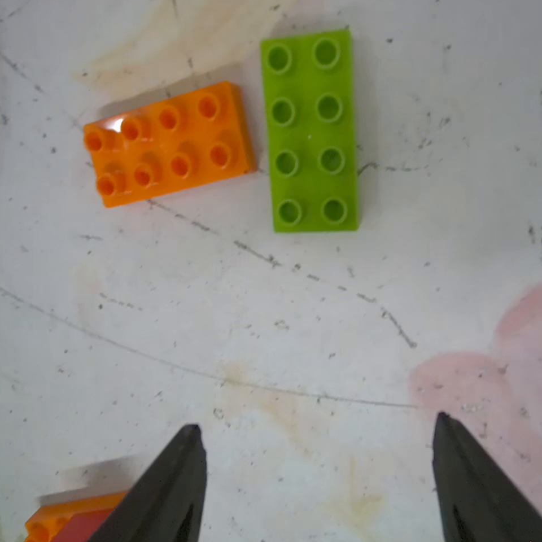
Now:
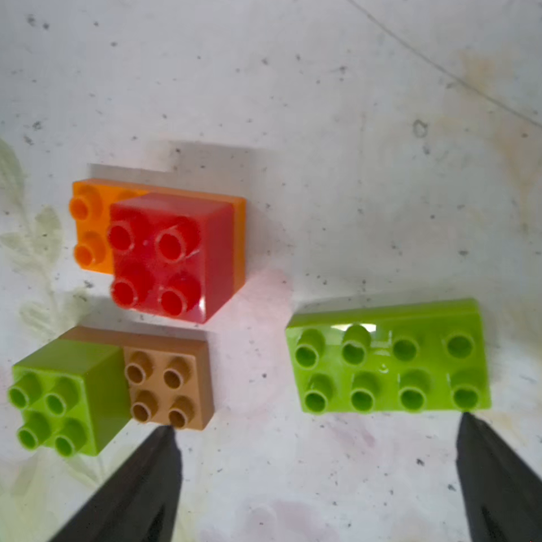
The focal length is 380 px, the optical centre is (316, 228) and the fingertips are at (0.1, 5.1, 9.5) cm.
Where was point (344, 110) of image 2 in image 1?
[171, 417]
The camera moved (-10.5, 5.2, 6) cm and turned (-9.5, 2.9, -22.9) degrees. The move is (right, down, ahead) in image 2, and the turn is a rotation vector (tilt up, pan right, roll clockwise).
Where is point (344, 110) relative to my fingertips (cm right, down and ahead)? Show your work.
Match in image 1: (171, 417)
Lens distortion: small
With the camera's turn undone = (171, 417) rotated by (9.5, -2.9, 22.9) degrees = (108, 278)
Parallax in x = 108 - 344 = -236 px
Pixels from centre = 108 - 316 = -208 px
Depth = (focal length · move right - pixels from centre · move ahead) / parallax = (380 · (-10.5) - (-208) · 6) / (-236) = (-3990 - (-1248)) / (-236) = -2742 / (-236) = 11.6 cm
Right of the camera ≈ 0.9 cm
Down from the camera ≈ -3.3 cm
Offset = (right, down, depth) - fingertips = (0.9, -3.3, 11.6) - (0.1, 5.1, 9.5) = (0.8, -8.4, 2.1) cm
Would the fingertips close on that exact spot? no
